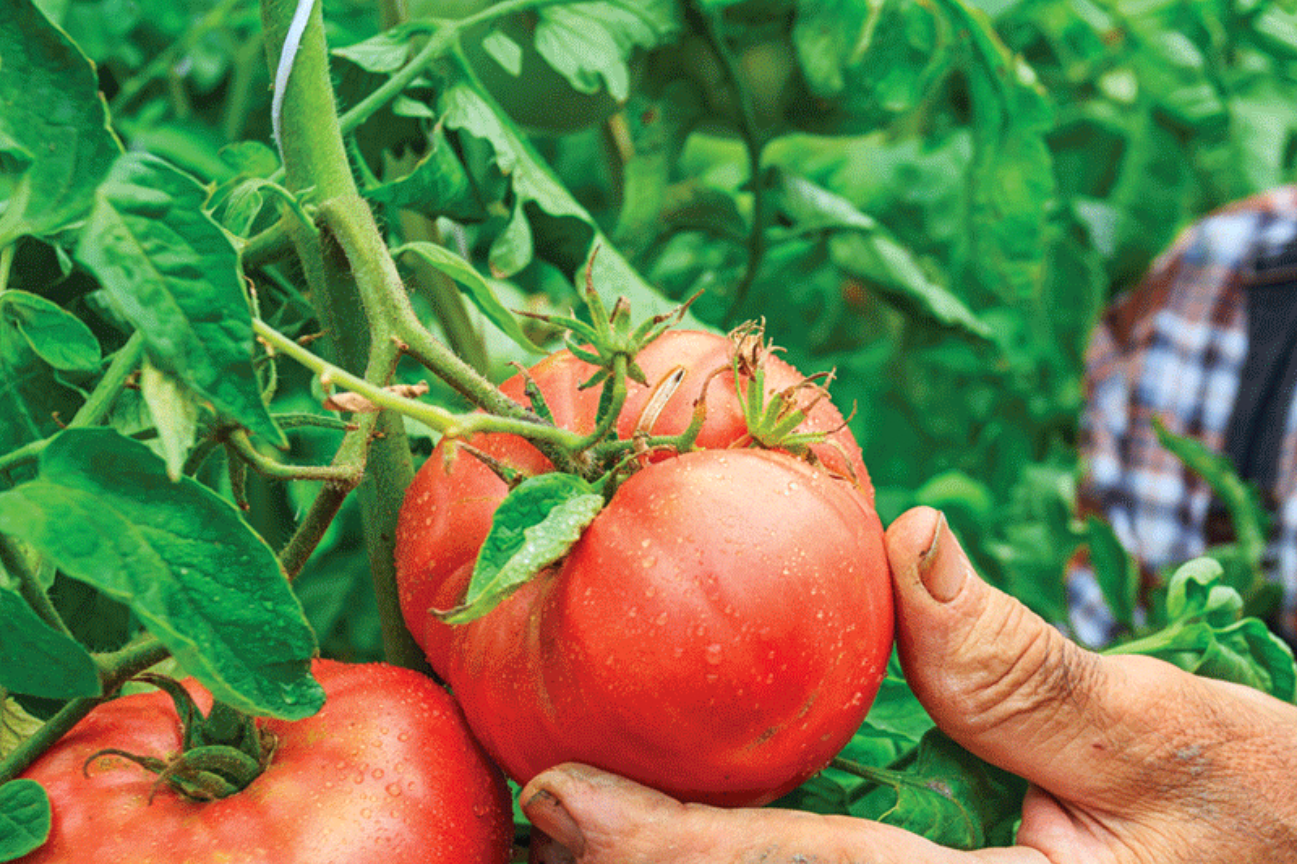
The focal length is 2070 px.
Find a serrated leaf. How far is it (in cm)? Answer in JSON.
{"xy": [169, 564], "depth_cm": 34.5}
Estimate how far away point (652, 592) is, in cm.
37.0
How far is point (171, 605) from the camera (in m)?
0.343
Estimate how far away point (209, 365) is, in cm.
33.7
